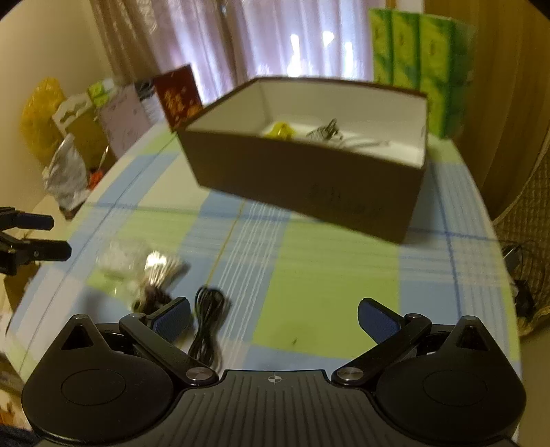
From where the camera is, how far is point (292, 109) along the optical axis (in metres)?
0.499

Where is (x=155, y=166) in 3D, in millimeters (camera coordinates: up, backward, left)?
(162, -522, 267)

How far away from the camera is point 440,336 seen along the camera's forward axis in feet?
0.244

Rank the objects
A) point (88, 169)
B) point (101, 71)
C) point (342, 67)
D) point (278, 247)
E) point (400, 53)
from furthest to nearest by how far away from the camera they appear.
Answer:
point (101, 71)
point (342, 67)
point (88, 169)
point (400, 53)
point (278, 247)

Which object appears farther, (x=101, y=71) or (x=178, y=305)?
(x=101, y=71)

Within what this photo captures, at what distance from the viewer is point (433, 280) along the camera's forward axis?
0.259m

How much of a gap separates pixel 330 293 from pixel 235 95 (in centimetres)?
39.7

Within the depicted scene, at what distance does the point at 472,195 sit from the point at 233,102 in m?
0.462

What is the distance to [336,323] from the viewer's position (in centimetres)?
25.2

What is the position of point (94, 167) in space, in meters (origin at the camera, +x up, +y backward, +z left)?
(0.374, -1.079, 0.948)

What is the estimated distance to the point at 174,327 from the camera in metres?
0.104

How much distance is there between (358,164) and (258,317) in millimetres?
192

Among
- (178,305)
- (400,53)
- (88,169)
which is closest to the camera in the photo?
(178,305)

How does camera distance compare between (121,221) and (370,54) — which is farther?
(370,54)

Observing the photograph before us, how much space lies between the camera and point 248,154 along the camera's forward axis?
1.025 ft

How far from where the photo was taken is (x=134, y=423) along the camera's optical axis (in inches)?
1.40

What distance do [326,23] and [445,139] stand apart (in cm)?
110.9

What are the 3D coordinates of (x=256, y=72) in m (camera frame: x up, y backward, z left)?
(0.995, -1.309, 0.103)

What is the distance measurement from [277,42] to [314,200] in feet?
4.625

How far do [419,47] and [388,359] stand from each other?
0.565 metres

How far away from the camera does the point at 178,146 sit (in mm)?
561

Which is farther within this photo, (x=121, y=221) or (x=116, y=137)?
(x=116, y=137)

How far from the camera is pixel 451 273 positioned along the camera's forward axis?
260mm
